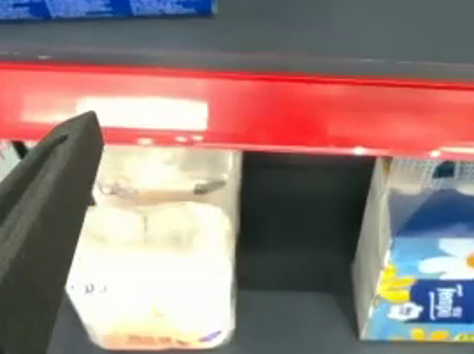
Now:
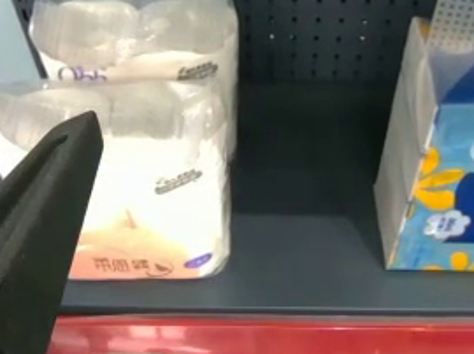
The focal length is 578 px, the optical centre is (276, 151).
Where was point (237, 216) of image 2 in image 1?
[241, 292]
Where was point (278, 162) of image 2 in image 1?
[274, 243]
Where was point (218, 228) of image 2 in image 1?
[227, 312]
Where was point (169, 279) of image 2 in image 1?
[187, 350]
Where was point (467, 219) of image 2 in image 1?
[421, 308]
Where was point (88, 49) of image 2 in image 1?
[124, 173]
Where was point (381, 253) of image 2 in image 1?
[356, 324]
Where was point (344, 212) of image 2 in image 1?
[327, 289]
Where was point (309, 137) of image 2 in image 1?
[300, 220]
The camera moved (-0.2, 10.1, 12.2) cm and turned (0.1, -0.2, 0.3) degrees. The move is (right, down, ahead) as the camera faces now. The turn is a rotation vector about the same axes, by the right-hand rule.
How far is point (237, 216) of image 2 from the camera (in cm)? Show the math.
Same point in image 1: (241, 292)
Lens distortion: small
Corrected for the turn = (241, 292) rotated by (-0.1, 0.2, -0.3) degrees = (244, 293)
Shift in y = 293 - 216 = 77 px
Pixels from centre = 293 - 151 = 142 px
Depth = (focal length × move down - pixels from centre × move ahead) / shift = (578 × 10.1 - 142 × 12.2) / 77 = (5837.8 - 1732.4) / 77 = 4105.4 / 77 = 53.3 cm
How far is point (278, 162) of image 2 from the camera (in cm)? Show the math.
Same point in image 1: (274, 243)
Lens distortion: small
Corrected for the turn = (274, 243) rotated by (-0.1, 0.2, -0.3) degrees = (277, 244)
Shift in y = 244 - 162 = 82 px
Pixels from centre = 244 - 151 = 93 px
Depth = (focal length × move down - pixels from centre × move ahead) / shift = (578 × 10.1 - 93 × 12.2) / 82 = (5837.8 - 1134.6) / 82 = 4703.2 / 82 = 57.4 cm
